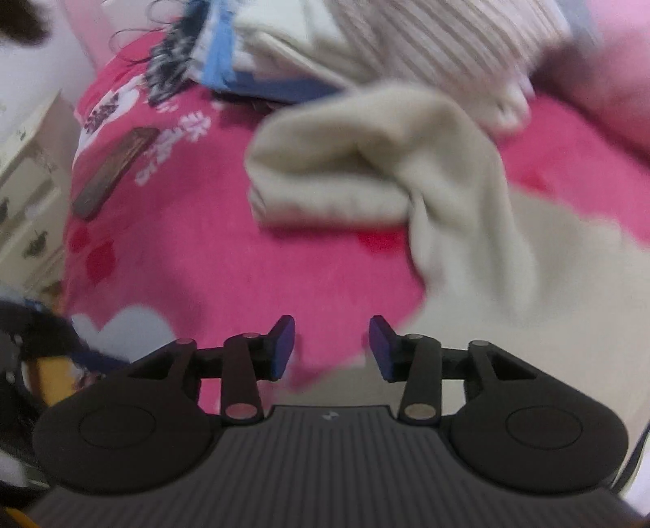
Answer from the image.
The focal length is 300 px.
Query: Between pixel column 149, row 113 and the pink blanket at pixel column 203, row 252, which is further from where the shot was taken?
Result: pixel column 149, row 113
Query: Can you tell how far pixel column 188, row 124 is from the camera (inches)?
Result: 12.6 inches
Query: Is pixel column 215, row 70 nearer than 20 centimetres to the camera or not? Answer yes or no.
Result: no
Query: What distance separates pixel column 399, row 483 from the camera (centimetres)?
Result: 3.8 centimetres
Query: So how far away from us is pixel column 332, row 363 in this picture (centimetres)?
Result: 16.8 centimetres
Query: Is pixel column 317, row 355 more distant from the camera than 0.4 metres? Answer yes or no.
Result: no
